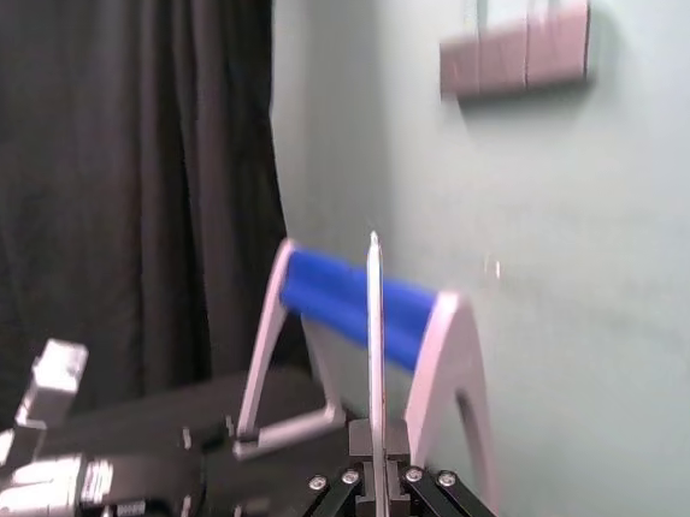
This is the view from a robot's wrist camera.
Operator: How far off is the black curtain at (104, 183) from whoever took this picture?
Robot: Somewhere near 42.9 inches.
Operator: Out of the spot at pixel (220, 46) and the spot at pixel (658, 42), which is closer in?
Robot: The spot at pixel (658, 42) is closest.
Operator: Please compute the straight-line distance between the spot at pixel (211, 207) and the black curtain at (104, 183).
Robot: Estimated: 13.2 inches.
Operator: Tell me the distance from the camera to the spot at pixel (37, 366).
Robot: Roughly 12.1 inches.
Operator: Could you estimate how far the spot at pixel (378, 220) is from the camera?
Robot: About 41.6 inches from the camera.
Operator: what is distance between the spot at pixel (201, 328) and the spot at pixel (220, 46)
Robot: Best guess: 24.4 inches.
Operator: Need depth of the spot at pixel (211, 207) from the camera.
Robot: That's 37.0 inches.
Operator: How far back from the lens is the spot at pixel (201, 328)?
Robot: It's about 44.0 inches away.
